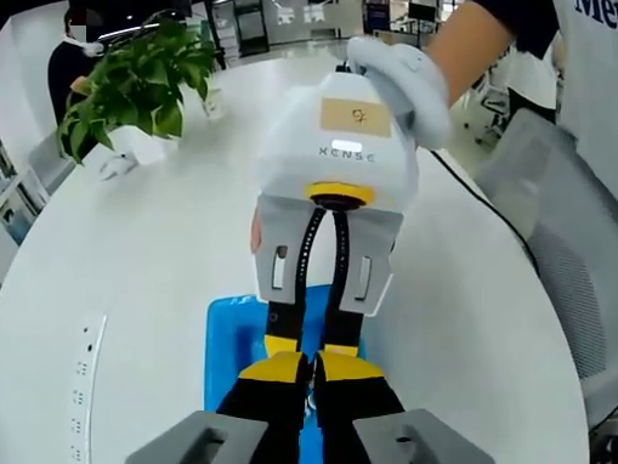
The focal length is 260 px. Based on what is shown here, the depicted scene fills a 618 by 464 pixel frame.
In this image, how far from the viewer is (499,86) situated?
1.384 metres

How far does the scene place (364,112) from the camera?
85 millimetres

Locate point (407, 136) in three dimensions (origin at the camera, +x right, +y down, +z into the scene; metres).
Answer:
(0.042, -0.041, 0.099)

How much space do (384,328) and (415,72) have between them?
0.216 meters

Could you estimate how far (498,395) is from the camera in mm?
156

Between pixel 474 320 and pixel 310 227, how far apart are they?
0.207 meters

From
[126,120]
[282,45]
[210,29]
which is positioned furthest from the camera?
[282,45]

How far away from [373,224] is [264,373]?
0.337 feet

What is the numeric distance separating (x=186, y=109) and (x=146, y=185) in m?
0.516

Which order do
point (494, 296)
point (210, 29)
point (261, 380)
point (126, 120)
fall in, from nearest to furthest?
point (261, 380) < point (494, 296) < point (126, 120) < point (210, 29)

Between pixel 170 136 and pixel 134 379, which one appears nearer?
pixel 134 379

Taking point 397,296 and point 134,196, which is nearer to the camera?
point 397,296

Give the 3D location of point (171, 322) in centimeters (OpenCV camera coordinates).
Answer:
(-15.6, 10.2, 24.7)

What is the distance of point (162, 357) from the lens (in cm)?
21.8

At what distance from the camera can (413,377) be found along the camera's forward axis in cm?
19.0

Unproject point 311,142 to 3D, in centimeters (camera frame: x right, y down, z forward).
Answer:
(0.1, -3.1, 8.5)

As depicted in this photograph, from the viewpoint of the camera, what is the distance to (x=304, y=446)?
6.14 inches

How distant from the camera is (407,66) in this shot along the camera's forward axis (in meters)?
0.083

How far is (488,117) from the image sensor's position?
2.010 meters

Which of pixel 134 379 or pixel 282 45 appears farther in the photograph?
pixel 282 45

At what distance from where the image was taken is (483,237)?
287 mm

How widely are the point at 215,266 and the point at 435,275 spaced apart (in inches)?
10.23
